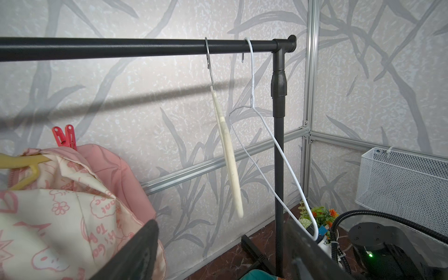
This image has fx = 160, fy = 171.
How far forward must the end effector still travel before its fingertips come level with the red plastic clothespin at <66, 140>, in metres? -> About 0.173 m.
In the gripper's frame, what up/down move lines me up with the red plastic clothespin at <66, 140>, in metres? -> You'd move 0.033 m down.
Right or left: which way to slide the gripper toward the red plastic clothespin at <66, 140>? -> Should be left.
